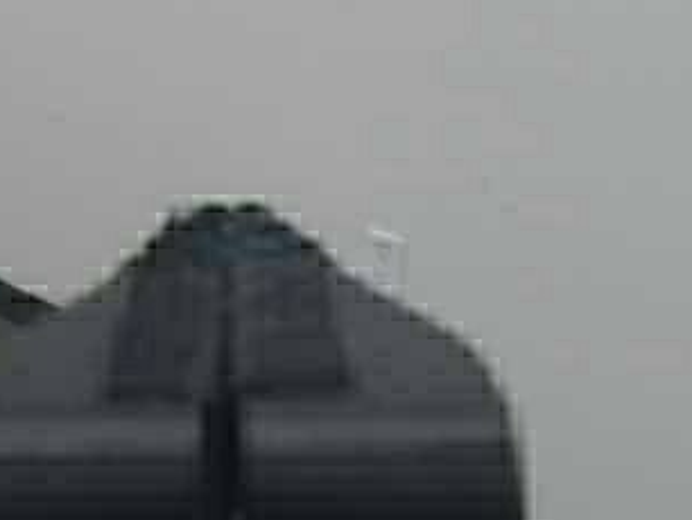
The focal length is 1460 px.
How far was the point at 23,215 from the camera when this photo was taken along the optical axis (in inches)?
109.12

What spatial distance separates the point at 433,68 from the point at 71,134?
2.760 feet

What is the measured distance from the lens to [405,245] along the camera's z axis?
84.98 inches

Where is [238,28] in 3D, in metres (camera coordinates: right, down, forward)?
(-0.170, -0.365, 2.269)

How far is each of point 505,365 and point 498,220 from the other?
21.5cm

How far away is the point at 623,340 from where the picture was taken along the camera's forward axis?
1972 millimetres

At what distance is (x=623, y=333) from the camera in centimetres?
196.9

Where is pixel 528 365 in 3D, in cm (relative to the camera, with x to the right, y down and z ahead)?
(25.6, 14.8, 208.6)

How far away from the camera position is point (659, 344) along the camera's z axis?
193.8 centimetres

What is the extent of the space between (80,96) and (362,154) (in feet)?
2.116

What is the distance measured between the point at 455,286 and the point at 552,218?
0.210 m

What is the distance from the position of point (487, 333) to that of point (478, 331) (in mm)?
17

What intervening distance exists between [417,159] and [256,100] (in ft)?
1.049

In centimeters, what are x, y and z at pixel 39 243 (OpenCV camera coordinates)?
(-58.6, -3.2, 276.4)

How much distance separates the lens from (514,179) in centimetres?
201.3

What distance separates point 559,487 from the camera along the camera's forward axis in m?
2.109

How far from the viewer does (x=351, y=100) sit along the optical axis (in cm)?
216.4

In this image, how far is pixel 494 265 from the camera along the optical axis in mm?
2075
